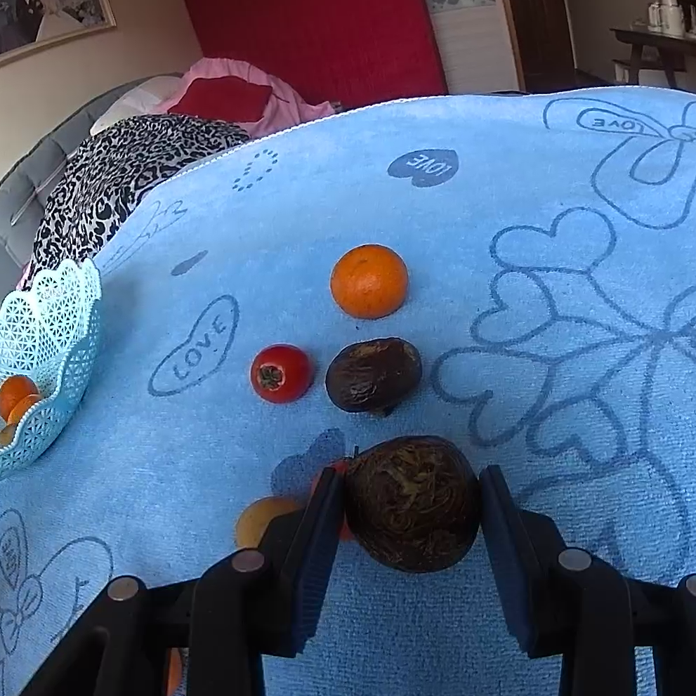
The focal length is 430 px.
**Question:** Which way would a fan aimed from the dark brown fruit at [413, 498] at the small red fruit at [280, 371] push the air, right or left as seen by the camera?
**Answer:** left

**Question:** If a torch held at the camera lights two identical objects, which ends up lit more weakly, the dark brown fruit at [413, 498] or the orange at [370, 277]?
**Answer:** the orange

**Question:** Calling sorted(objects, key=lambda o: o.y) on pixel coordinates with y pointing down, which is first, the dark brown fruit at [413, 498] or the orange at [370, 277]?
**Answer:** the orange

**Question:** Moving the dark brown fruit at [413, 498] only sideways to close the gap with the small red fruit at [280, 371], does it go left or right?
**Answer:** left

